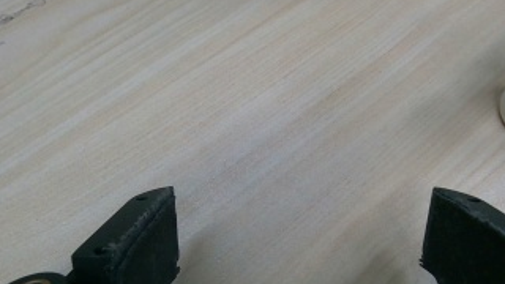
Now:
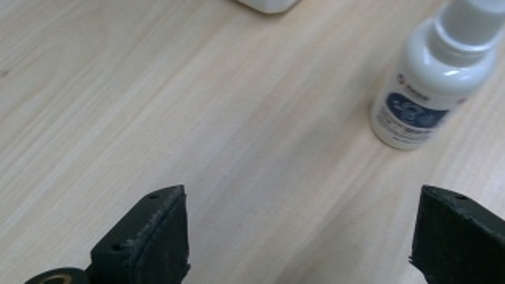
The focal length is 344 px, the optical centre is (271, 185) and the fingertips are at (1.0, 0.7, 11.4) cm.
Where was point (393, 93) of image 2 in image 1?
out of view
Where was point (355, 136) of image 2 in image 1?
[479, 121]
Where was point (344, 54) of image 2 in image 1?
[473, 32]
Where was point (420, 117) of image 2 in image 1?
out of view
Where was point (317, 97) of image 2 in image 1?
[437, 70]
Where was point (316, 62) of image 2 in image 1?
[437, 35]
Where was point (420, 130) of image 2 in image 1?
out of view
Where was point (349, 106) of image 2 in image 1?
[475, 87]
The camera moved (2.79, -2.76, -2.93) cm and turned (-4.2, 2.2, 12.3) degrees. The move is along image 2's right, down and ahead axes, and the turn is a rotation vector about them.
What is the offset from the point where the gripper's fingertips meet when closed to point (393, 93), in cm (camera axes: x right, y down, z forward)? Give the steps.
Match in image 1: out of view, so can't triangulate
Depth by eye: about 13.3 cm
Right of the camera = (x - centre x) * depth / focal length = (393 - 271) * 13.3 / 344 = 4.7 cm
Down from the camera = (y - centre y) * depth / focal length = (93 - 185) * 13.3 / 344 = -3.6 cm
From the fingertips = (right, down, depth) - fingertips = (4.7, -3.6, 13.3) - (1.0, 0.7, 11.4) = (3.7, -4.3, 1.9) cm
Between the fingers? no
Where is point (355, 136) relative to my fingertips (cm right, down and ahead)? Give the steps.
Match in image 1: (479, 121)
Lens distortion: small
Corrected for the turn = (479, 121) rotated by (4.2, -2.2, -12.3) degrees = (445, 55)
Disparity in x = 445 - 355 = 90 px
Pixels from centre = 445 - 271 = 174 px
Depth = (focal length * move right - pixels from centre * move ahead) / disparity = (344 * 2.79 - 174 * (-2.93)) / 90 = (959.76 - (-509.82)) / 90 = 1469.58 / 90 = 16.3 cm
Right of the camera = (x - centre x) * depth / focal length = (355 - 271) * 16.3 / 344 = 4.0 cm
Down from the camera = (y - centre y) * depth / focal length = (136 - 185) * 16.3 / 344 = -2.3 cm
From the fingertips = (right, down, depth) - fingertips = (4.0, -2.3, 16.3) - (1.0, 0.7, 11.4) = (3.0, -3.0, 4.9) cm
Between the fingers? no
